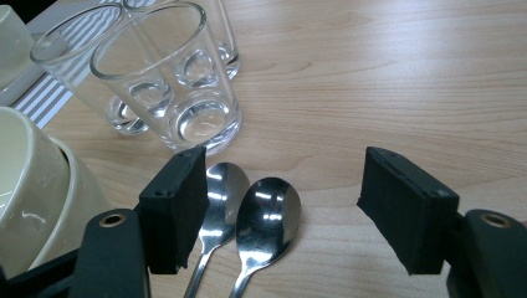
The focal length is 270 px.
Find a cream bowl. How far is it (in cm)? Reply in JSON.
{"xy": [34, 164], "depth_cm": 11.2}
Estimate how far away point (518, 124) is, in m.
0.157
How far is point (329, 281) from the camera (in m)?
0.135
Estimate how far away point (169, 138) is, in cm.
19.1
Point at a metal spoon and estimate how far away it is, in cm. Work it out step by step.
Location: (267, 222)
Endpoints: (236, 236), (291, 240)
Size in the image = sqrt((291 - 236)^2 + (240 - 236)^2) = 55 px
True size: about 3.1 cm
Distance = focal length * true size / size in the image = 270 * 3.1 / 55 = 15.2 cm
